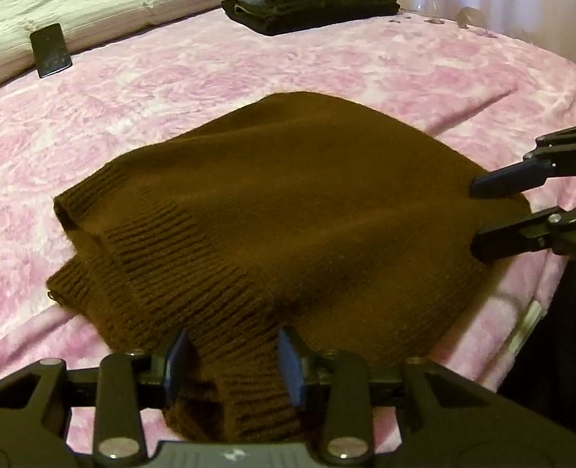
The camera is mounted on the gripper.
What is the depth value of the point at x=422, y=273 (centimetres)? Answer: 21.7 cm
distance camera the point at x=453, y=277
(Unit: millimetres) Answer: 218 mm
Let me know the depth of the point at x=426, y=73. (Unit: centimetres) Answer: 50.0 cm
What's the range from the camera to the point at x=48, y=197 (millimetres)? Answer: 323 mm
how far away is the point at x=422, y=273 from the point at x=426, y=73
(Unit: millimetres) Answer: 396 mm
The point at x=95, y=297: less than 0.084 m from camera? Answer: nope
